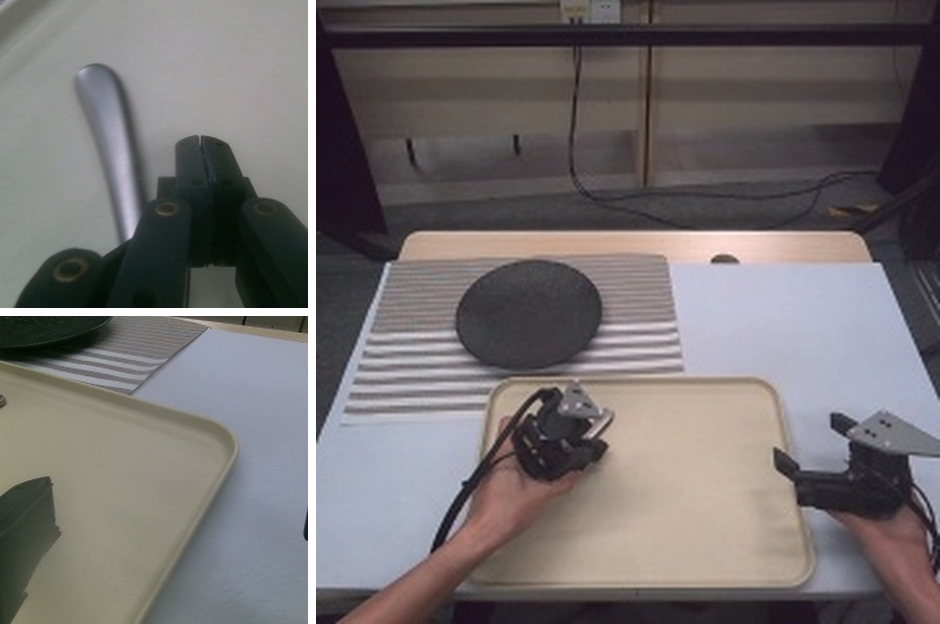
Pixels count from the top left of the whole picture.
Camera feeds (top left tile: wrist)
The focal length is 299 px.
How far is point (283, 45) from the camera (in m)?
0.140
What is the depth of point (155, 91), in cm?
12.7
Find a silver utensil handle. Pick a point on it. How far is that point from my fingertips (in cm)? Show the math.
Where the fingertips would meet: at (197, 160), depth ≈ 11.2 cm
Silver utensil handle: at (109, 139), depth ≈ 11.8 cm
Forward = object depth - fingertip depth = 11.8 - 11.2 = 0.6 cm
Right of the fingertips ≈ -3.4 cm
Down from the fingertips ≈ -0.8 cm
Straight-line distance = sqrt(forward^2 + right^2 + down^2) = sqrt(0.6^2 + (-3.4)^2 + (-0.8)^2) = 3.5 cm
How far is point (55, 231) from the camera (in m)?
0.105
